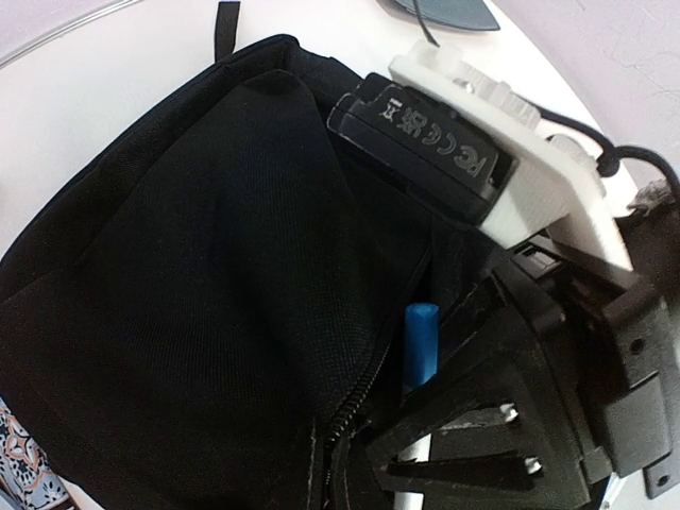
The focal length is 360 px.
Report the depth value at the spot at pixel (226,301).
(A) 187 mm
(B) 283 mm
(A)
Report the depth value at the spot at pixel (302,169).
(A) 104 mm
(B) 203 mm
(B)
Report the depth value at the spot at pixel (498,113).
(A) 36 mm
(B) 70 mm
(B)
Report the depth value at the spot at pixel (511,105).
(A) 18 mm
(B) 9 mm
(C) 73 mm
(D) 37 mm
(C)
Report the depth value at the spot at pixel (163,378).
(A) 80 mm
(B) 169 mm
(B)
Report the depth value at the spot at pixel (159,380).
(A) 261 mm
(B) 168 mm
(B)
